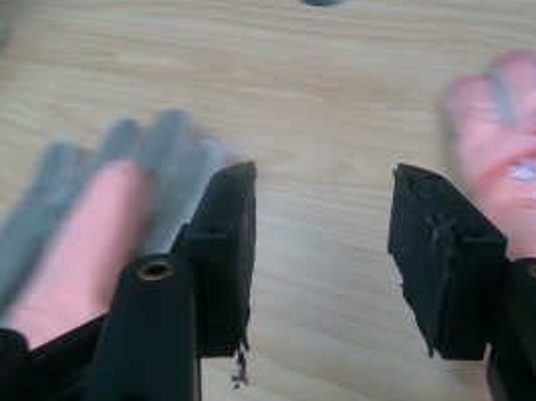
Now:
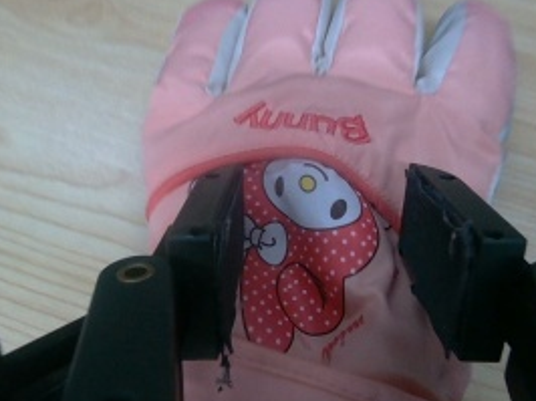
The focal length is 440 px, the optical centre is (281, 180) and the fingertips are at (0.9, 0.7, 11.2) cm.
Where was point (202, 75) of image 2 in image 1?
[490, 116]
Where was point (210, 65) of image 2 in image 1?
[491, 111]
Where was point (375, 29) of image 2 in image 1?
out of view
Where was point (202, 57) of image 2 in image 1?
[483, 107]
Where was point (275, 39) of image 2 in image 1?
[529, 92]
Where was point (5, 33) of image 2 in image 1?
[330, 112]
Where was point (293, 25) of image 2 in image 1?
out of view
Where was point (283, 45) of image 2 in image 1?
[535, 94]
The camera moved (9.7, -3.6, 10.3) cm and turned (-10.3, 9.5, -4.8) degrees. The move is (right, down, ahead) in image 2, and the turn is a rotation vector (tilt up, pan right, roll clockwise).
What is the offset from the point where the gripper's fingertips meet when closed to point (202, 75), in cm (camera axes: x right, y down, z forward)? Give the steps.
In image 1: (490, 116)
Lens distortion: small
Corrected for the turn = (490, 116) rotated by (10.3, -9.5, 4.8) degrees = (420, 54)
Disparity in x = 420 - 202 = 218 px
Pixels from centre = 420 - 281 = 139 px
Depth = (focal length × move right - pixels from centre × move ahead) / disparity = (440 × 9.7 - 139 × 10.3) / 218 = (4268 - 1431.7) / 218 = 2836.3 / 218 = 13.0 cm
Right of the camera = (x - centre x) × depth / focal length = (202 - 281) × 13.0 / 440 = -2.3 cm
Down from the camera = (y - centre y) × depth / focal length = (75 - 180) × 13.0 / 440 = -3.1 cm
Offset = (right, down, depth) - fingertips = (-2.3, -3.1, 13.0) - (0.9, 0.7, 11.2) = (-3.2, -3.8, 1.8) cm
Between the fingers? no
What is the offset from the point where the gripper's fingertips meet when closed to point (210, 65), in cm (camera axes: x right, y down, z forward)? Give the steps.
In image 1: (491, 111)
Lens distortion: small
Corrected for the turn = (491, 111) rotated by (10.3, -9.5, 4.8) degrees = (422, 49)
Disparity in x = 422 - 210 = 212 px
Pixels from centre = 422 - 281 = 141 px
Depth = (focal length × move right - pixels from centre × move ahead) / disparity = (440 × 9.7 - 141 × 10.3) / 212 = (4268 - 1452.3) / 212 = 2815.7 / 212 = 13.3 cm
Right of the camera = (x - centre x) × depth / focal length = (210 - 281) × 13.3 / 440 = -2.1 cm
Down from the camera = (y - centre y) × depth / focal length = (65 - 180) × 13.3 / 440 = -3.5 cm
Offset = (right, down, depth) - fingertips = (-2.1, -3.5, 13.3) - (0.9, 0.7, 11.2) = (-3.0, -4.2, 2.1) cm
Between the fingers? no
